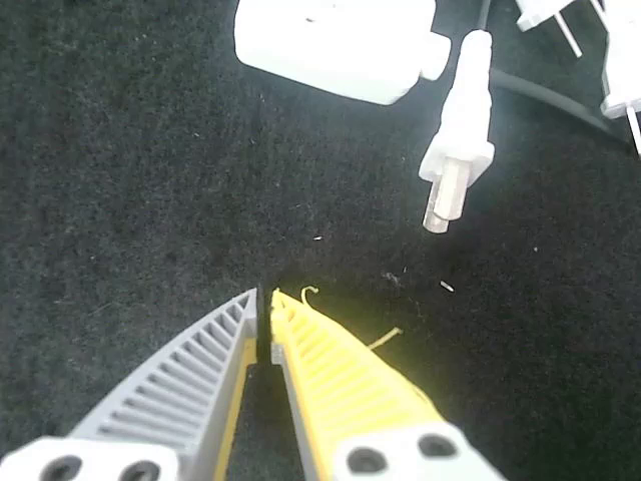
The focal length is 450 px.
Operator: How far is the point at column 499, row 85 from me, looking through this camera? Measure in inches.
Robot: 5.9 inches or so.
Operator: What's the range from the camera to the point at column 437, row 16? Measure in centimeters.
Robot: 14.8 centimeters, roughly.
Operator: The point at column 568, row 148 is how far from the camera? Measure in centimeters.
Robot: Somewhere near 15.0 centimeters.
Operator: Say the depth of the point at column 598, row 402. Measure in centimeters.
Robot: 14.6 centimeters from the camera.
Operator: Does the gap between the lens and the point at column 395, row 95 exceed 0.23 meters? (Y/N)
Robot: N
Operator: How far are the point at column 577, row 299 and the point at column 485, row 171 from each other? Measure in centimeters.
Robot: Roughly 5.1 centimeters.
